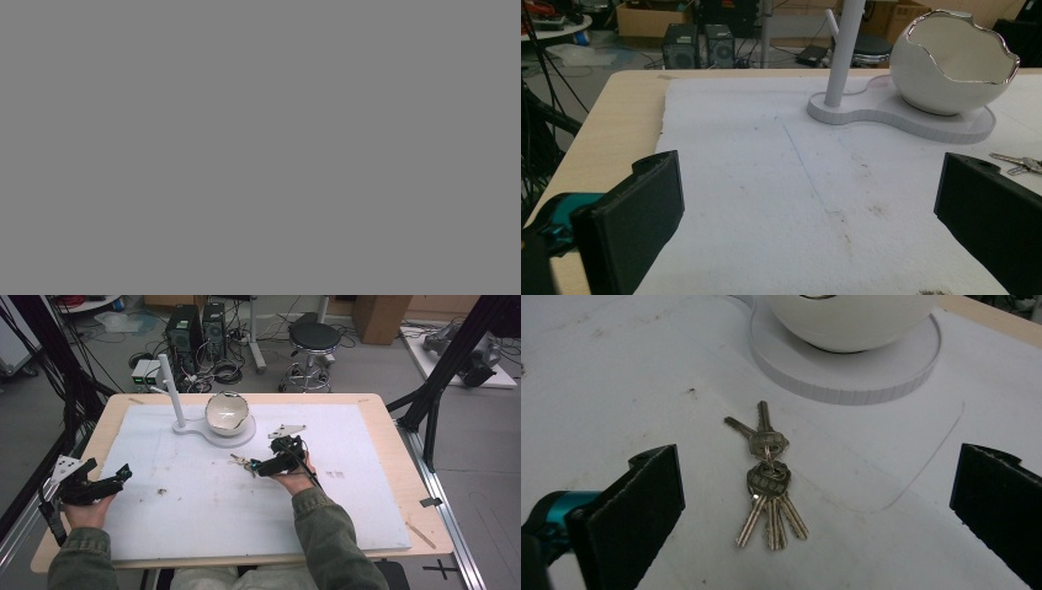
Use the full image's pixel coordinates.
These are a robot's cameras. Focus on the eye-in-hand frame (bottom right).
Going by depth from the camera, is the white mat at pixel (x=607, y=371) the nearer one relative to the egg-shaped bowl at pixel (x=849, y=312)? no
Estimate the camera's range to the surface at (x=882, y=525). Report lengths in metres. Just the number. 0.162
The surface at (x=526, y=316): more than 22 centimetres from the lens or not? yes
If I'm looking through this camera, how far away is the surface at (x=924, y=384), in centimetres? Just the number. 22.5
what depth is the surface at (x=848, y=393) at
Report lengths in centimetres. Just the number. 20.5
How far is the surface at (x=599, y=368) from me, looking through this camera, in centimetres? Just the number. 24.1
